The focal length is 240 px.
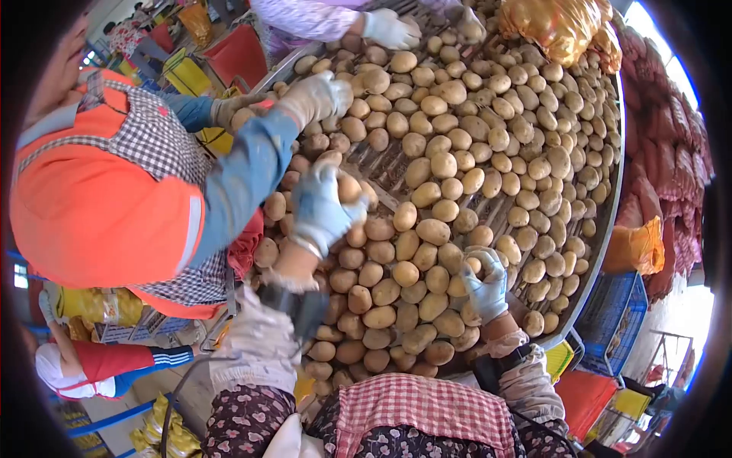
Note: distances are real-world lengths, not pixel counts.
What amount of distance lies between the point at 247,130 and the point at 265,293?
0.218 metres

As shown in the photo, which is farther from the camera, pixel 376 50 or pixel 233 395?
pixel 376 50

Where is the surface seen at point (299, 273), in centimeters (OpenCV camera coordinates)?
(-8.9, 5.4, 31.9)

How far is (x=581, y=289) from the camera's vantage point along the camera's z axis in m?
0.356

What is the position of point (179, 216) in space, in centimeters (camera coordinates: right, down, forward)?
(-18.9, -1.9, 18.7)

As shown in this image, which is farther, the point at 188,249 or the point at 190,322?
the point at 190,322

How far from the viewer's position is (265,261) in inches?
16.43

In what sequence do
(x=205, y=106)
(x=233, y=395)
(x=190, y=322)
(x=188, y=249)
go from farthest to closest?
(x=190, y=322) > (x=205, y=106) > (x=188, y=249) > (x=233, y=395)

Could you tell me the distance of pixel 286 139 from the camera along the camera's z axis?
0.955 feet

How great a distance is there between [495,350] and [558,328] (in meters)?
0.247

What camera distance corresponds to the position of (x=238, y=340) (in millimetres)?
252

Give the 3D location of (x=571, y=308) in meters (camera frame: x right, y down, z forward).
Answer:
(0.480, 0.168, 0.355)

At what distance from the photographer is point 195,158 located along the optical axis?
12.80 inches

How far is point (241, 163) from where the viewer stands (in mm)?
248

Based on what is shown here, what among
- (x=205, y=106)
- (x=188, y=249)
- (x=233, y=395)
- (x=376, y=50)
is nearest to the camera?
(x=233, y=395)

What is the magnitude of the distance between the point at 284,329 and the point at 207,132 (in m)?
0.751

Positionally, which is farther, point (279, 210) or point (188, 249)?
point (279, 210)

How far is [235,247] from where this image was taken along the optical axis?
392 mm

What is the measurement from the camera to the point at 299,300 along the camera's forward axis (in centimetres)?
29.6

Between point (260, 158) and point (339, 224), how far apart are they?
144mm

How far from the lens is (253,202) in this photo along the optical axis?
0.873 ft

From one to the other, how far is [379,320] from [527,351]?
0.276 metres

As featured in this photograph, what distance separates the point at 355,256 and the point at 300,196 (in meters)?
0.153
